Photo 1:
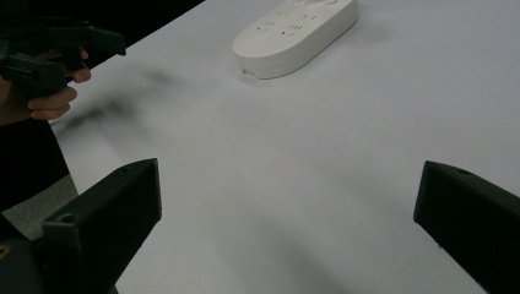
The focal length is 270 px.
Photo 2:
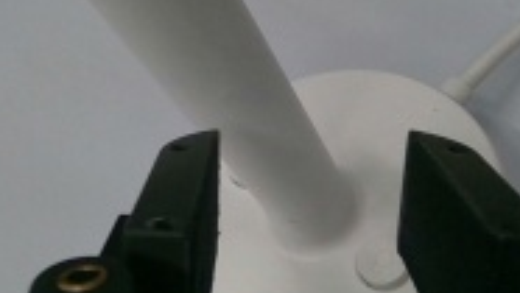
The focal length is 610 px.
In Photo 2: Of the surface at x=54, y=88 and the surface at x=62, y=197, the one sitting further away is the surface at x=54, y=88.
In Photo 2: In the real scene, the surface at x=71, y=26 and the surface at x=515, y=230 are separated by 0.29 m, point to point.
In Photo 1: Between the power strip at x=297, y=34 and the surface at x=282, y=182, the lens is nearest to the surface at x=282, y=182.
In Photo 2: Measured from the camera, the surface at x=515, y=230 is 0.07 m away.
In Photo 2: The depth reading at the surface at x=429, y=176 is 0.09 m.
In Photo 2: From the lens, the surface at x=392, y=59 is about 0.23 m away.
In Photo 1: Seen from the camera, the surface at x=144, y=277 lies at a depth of 0.19 m.
